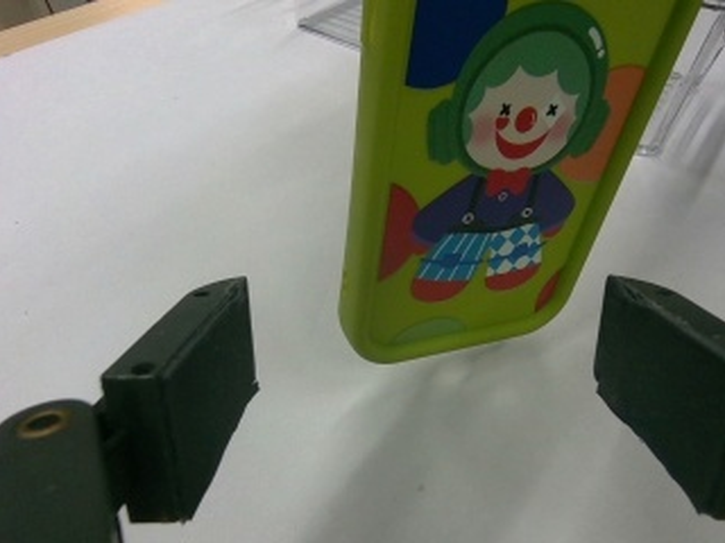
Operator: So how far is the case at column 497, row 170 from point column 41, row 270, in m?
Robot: about 0.185 meters
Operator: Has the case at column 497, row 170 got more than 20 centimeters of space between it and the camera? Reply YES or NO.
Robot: NO
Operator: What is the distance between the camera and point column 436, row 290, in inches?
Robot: about 5.5 inches
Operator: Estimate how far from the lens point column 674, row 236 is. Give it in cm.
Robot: about 21.4 centimeters
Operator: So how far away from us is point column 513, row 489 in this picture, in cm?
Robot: about 14.7 centimeters
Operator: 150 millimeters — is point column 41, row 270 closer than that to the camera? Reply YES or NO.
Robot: NO
